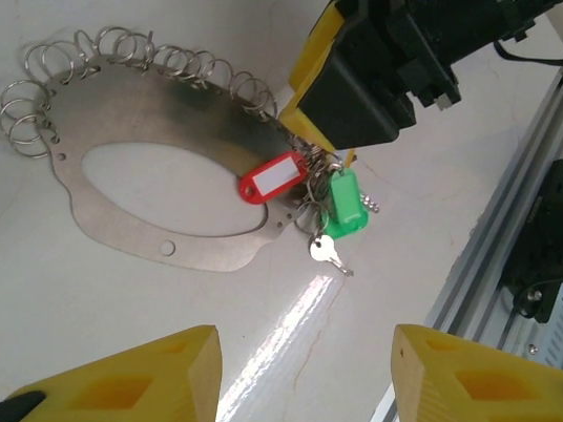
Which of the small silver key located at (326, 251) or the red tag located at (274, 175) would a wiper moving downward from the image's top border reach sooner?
the red tag
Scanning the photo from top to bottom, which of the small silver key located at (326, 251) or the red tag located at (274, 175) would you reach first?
the red tag
